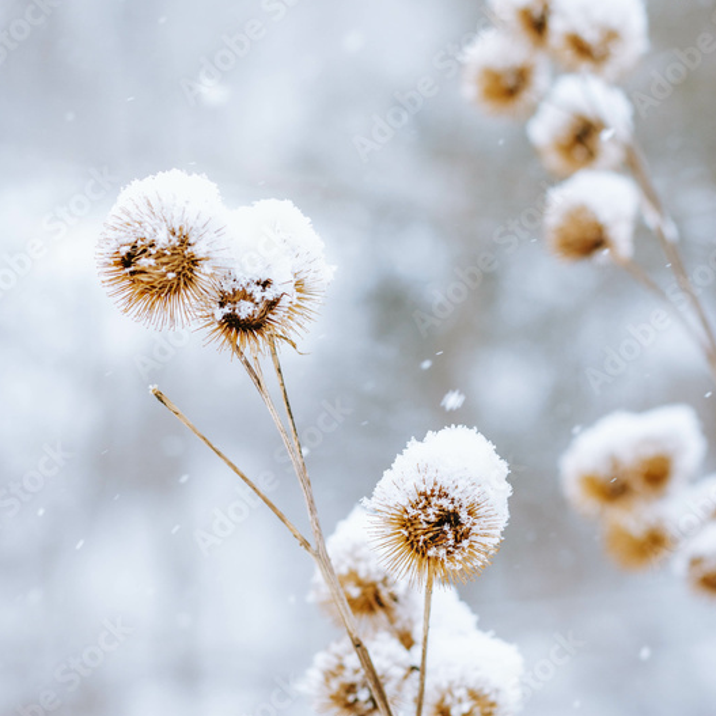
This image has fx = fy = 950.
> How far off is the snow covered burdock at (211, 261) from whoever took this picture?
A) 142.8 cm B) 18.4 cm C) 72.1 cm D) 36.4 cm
B
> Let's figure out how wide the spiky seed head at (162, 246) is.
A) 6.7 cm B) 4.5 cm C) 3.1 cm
C
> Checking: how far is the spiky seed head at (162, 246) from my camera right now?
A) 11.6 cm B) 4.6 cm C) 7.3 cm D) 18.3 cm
D
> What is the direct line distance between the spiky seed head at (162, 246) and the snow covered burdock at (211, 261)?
1.0 cm.
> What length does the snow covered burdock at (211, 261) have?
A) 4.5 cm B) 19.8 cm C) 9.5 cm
A
